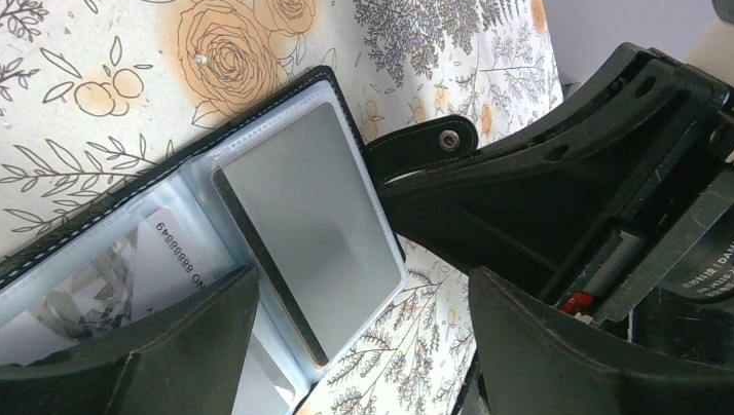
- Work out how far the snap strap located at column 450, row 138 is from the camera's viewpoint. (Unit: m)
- About 0.187 m
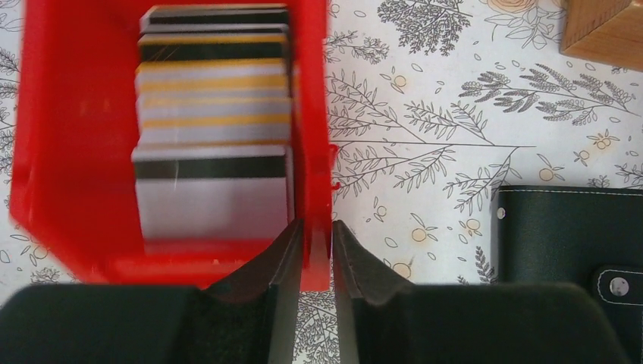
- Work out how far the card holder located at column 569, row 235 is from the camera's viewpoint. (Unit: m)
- About 0.176 m
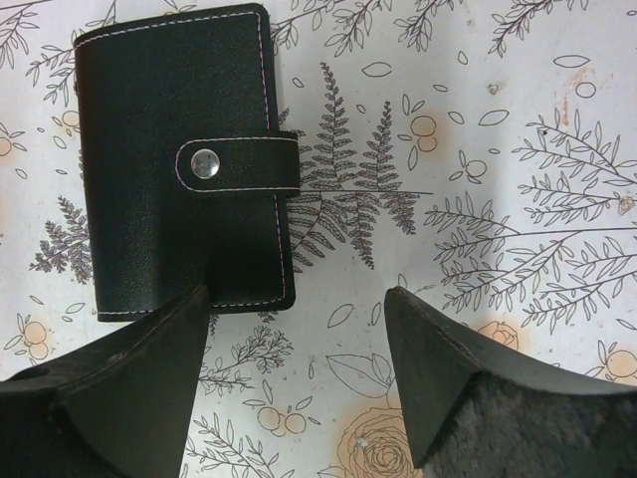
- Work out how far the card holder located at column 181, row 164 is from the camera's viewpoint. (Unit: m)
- About 0.141 m
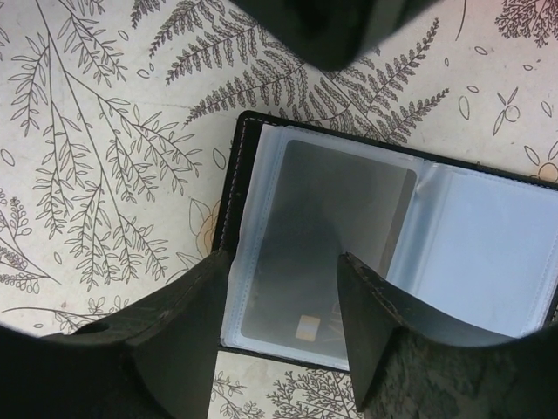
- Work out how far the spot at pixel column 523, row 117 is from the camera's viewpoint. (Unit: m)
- About 0.158 m
